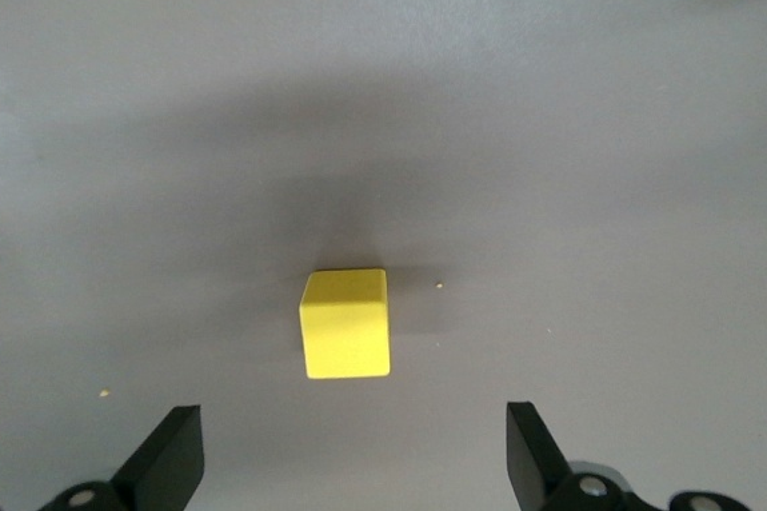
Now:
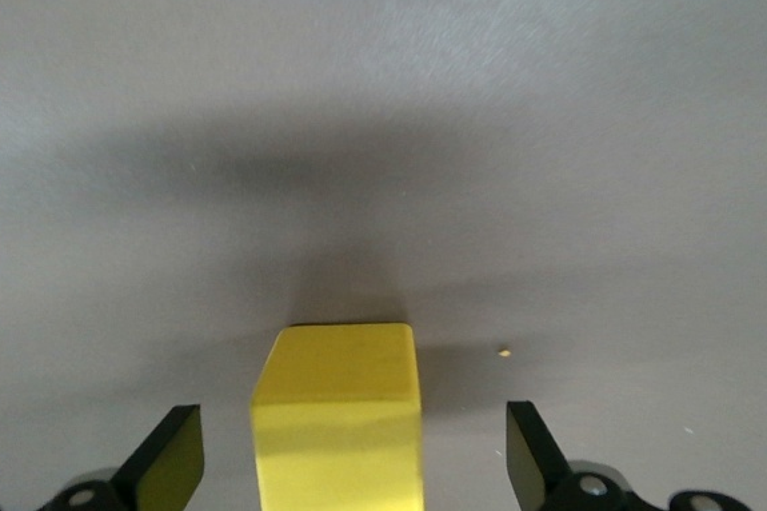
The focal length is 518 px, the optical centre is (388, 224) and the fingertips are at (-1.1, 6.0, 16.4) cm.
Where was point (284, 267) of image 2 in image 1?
[311, 223]
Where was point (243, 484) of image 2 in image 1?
[289, 365]
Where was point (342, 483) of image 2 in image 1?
[348, 347]
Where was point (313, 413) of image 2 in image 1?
[333, 310]
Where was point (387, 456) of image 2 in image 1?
[370, 333]
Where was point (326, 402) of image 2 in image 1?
[339, 305]
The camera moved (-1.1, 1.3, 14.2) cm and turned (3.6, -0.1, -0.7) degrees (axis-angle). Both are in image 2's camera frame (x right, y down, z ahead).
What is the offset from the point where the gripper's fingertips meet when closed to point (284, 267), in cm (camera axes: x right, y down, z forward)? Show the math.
Same point in image 1: (311, 223)
Lens distortion: small
Without the rotation = (311, 223) rotated by (-3.6, 0.1, 0.7) degrees = (312, 255)
Shift in x = 312 - 284 = 28 px
Pixels from centre = 312 - 388 = -76 px
Depth = (focal length * move right - pixels from centre * move ahead) / shift = (518 * (-1.1) - (-76) * 14.2) / 28 = (-569.8 - (-1079.2)) / 28 = 509.4 / 28 = 18.2 cm
Right of the camera = (x - centre x) * depth / focal length = (284 - 388) * 18.2 / 518 = -3.7 cm
Down from the camera = (y - centre y) * depth / focal length = (267 - 224) * 18.2 / 518 = 1.5 cm
From the fingertips = (right, down, depth) - fingertips = (-3.7, 1.5, 18.2) - (-1.1, 6.0, 16.4) = (-2.6, -4.5, 1.8) cm
Between the fingers? no
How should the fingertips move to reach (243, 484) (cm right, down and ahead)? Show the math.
Same point in image 1: (289, 365)
Lens distortion: small
Without the rotation = (289, 365) rotated by (-3.6, 0.1, 0.7) degrees = (286, 399)
Shift in y = 399 - 484 = -85 px
Pixels from centre = 399 - 224 = 175 px
Depth = (focal length * move down - pixels from centre * move ahead) / shift = (518 * 1.3 - 175 * 14.2) / (-85) = (673.4 - 2485) / (-85) = -1811.6 / (-85) = 21.3 cm
Right of the camera = (x - centre x) * depth / focal length = (243 - 388) * 21.3 / 518 = -6.0 cm
Down from the camera = (y - centre y) * depth / focal length = (484 - 224) * 21.3 / 518 = 10.7 cm
From the fingertips = (right, down, depth) - fingertips = (-6.0, 10.7, 21.3) - (-1.1, 6.0, 16.4) = (-4.9, 4.7, 4.9) cm
Between the fingers? no
